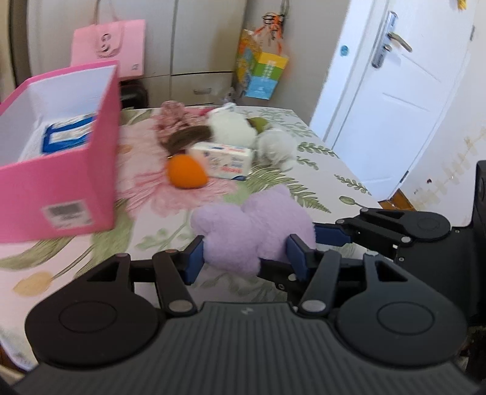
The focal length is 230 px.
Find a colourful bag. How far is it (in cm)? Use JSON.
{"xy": [262, 59], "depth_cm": 68.6}
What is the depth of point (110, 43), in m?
0.63
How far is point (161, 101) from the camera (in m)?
1.04
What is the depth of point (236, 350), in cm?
4.4
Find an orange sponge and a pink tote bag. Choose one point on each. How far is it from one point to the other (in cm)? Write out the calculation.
Orange sponge: at (186, 173), depth: about 26.4 cm
Pink tote bag: at (117, 40), depth: about 63.9 cm
Gap across the image: about 70.3 cm
Depth gap = 63.9 - 26.4 = 37.5 cm
Total distance = sqrt(gap across the image^2 + depth gap^2) = sqrt(70.3^2 + 37.5^2) = 79.7 cm
